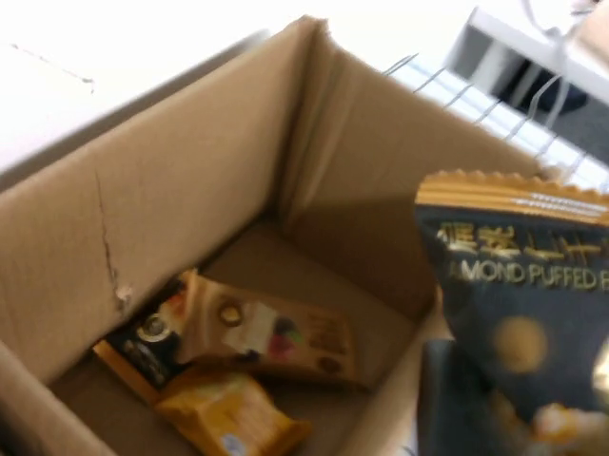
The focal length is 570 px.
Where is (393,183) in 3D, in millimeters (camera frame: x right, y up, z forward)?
(68, 38, 421)

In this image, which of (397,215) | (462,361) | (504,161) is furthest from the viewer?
(397,215)

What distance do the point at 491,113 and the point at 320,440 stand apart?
1.588 feet

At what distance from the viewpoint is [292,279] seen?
0.484 meters

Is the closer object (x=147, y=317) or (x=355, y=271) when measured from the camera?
(x=147, y=317)

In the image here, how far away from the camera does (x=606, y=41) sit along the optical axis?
0.746 meters

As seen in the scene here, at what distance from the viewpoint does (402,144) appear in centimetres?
39.9

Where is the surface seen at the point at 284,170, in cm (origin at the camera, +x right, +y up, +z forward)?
(-1.3, 5.5, 48.3)

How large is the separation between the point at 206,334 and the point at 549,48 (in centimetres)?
59.8

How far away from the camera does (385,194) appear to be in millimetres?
430

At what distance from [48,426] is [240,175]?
0.264m

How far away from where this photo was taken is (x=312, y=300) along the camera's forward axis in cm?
47.3

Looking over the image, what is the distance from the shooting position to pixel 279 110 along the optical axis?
0.417m

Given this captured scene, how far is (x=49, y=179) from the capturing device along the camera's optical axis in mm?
266

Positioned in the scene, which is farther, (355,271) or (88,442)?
(355,271)

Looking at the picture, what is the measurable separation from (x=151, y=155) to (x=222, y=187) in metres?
0.098

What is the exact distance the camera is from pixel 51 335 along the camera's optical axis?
345 millimetres
